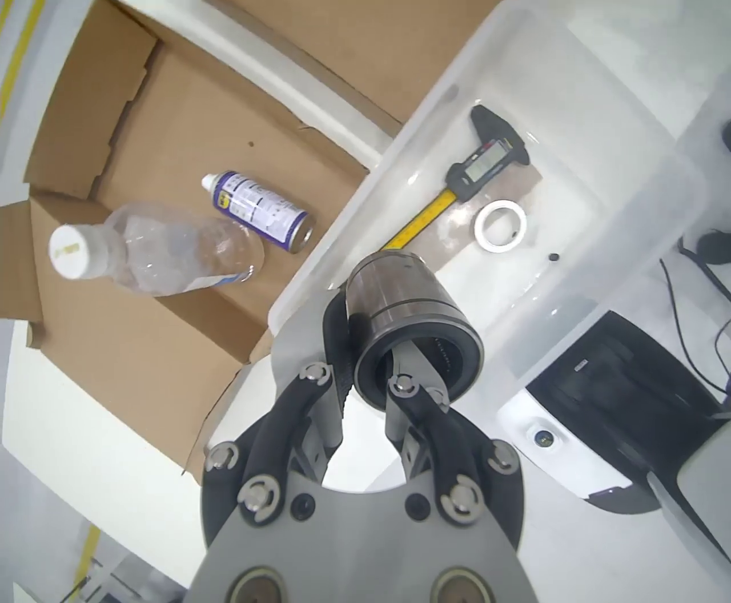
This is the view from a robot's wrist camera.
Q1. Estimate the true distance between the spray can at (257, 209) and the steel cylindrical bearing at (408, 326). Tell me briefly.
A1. roughly 21.5 centimetres

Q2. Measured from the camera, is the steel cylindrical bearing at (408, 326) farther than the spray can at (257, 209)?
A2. No.

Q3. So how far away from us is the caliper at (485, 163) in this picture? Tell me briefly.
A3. Roughly 24.7 centimetres.

